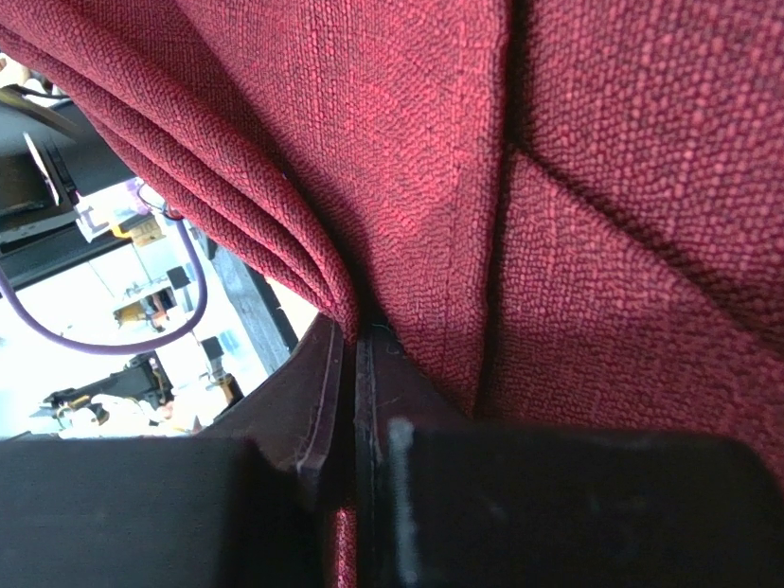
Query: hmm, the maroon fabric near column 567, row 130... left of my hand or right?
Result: Right
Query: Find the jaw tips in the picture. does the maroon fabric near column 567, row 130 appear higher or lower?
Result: Higher
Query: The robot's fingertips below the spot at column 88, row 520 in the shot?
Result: No
